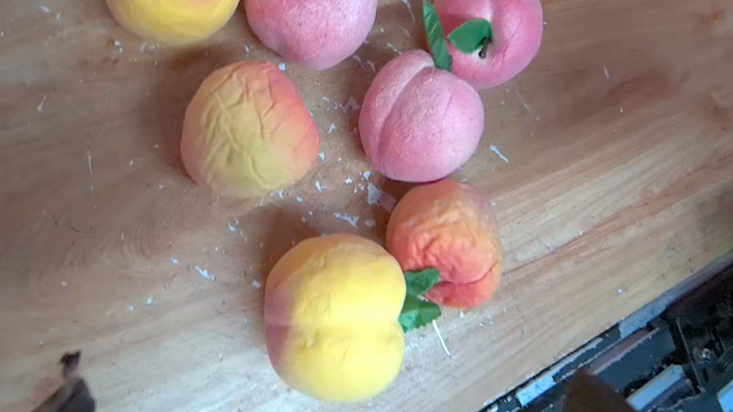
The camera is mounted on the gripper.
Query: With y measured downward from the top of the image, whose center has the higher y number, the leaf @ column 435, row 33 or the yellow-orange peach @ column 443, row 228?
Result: the yellow-orange peach
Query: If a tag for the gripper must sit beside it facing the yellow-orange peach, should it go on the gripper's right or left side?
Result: right
